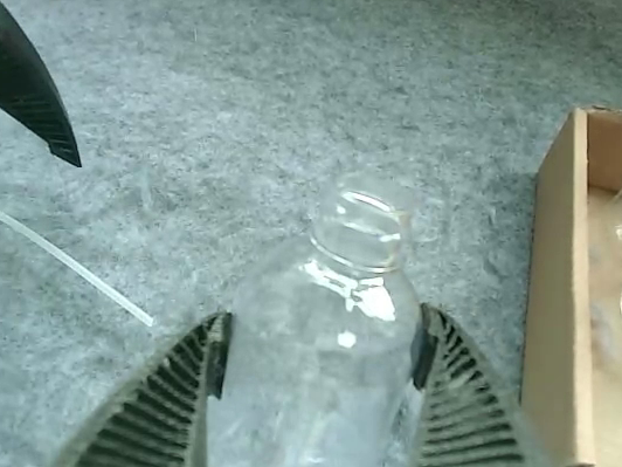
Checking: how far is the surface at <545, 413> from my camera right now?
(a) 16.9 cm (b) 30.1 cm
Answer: (a)
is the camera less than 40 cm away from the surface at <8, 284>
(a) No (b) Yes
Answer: (b)
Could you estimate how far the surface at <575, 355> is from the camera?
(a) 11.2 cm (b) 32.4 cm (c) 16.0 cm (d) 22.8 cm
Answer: (c)
